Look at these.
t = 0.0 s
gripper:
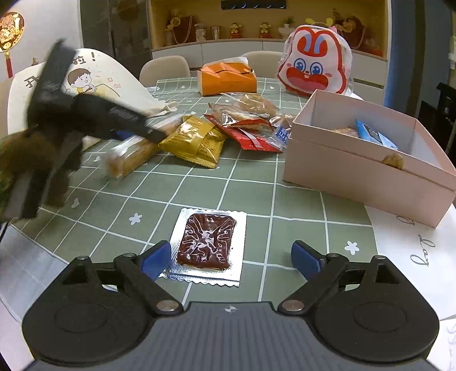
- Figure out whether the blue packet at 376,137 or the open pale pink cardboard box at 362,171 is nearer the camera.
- The open pale pink cardboard box
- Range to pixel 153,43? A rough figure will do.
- 1251 mm
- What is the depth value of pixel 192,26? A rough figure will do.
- 1276 mm
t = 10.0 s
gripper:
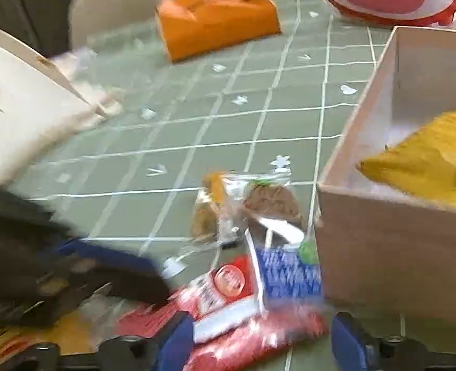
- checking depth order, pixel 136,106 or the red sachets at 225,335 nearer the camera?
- The red sachets at 225,335
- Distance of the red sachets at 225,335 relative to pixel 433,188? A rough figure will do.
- 107 mm
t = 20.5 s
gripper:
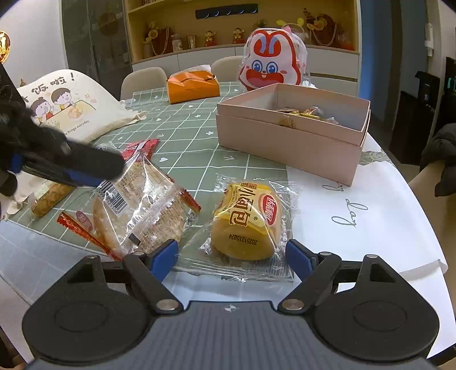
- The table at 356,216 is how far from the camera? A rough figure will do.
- 182 mm
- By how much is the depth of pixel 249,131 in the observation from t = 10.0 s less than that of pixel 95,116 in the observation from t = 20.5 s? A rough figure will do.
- 88 mm
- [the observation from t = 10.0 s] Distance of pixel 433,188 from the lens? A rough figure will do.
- 138 mm
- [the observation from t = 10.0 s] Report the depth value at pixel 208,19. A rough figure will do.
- 474 mm
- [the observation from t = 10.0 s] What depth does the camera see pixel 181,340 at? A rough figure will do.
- 107 mm
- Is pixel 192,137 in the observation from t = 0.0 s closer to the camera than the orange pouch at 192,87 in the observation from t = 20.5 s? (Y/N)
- Y
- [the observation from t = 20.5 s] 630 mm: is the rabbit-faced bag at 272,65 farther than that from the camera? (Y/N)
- N
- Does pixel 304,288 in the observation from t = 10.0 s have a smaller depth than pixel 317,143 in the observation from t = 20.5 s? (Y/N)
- Y
